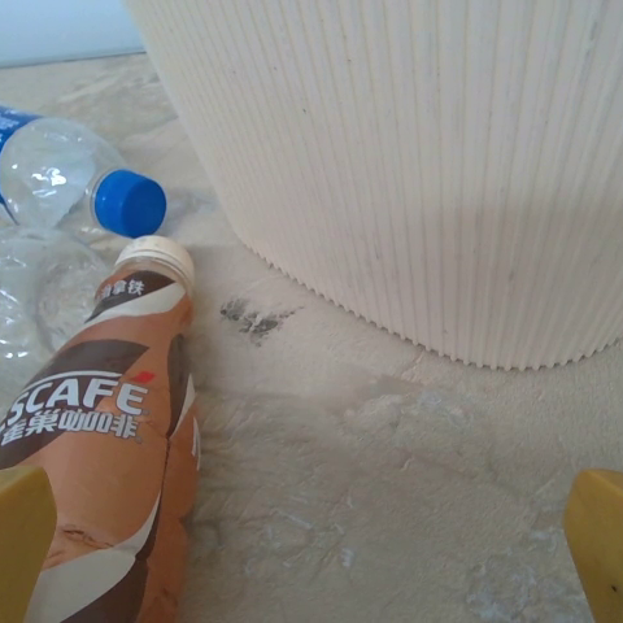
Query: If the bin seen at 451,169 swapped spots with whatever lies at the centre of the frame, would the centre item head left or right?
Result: right
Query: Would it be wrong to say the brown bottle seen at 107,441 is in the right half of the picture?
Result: yes
